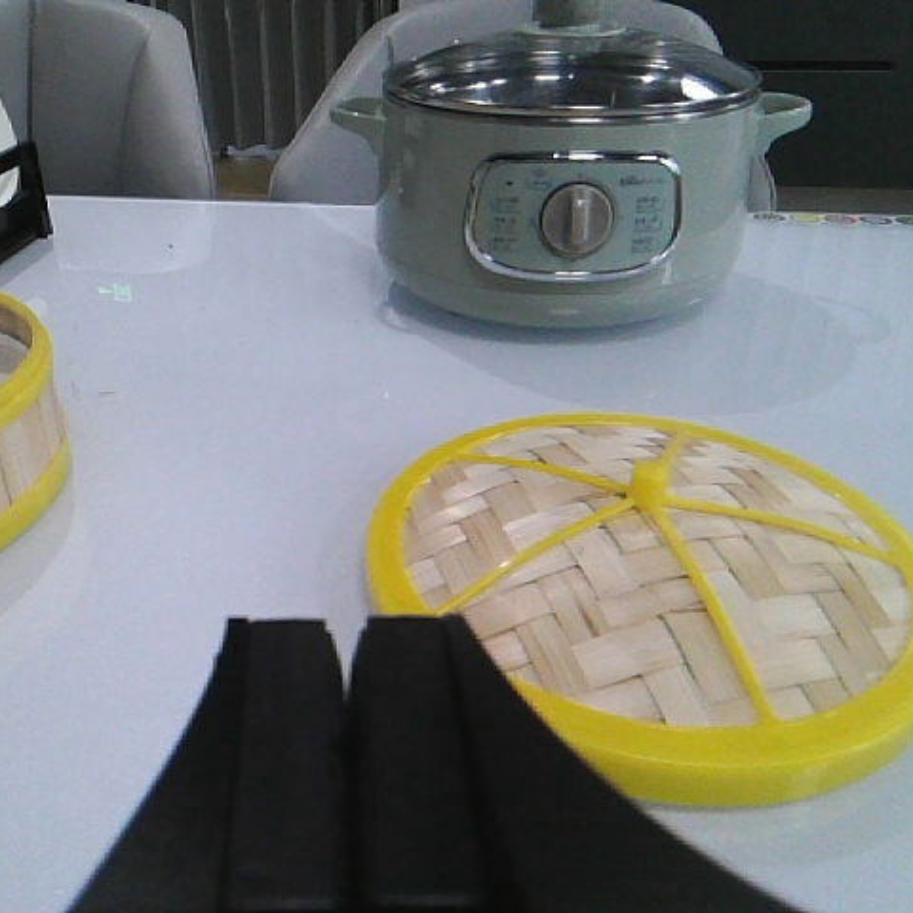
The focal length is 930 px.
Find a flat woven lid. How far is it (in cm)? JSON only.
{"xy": [664, 592], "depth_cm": 32.7}
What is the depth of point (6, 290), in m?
0.694
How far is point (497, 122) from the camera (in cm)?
52.6
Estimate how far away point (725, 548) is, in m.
0.345
